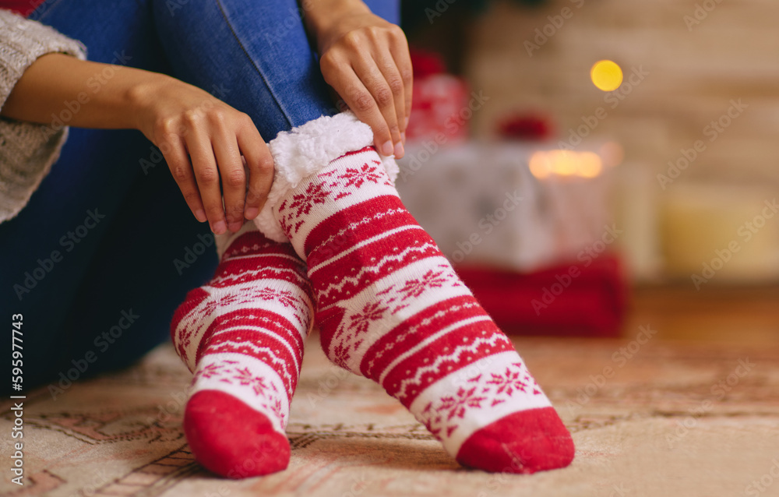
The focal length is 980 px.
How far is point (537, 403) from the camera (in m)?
0.743
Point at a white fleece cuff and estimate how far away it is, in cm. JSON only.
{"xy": [311, 159], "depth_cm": 78.1}
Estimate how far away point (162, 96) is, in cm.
78.6
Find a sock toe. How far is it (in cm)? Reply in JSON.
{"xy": [520, 443], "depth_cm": 71.5}
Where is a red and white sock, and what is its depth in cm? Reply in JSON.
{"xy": [407, 304], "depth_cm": 76.7}
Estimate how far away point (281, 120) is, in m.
0.813
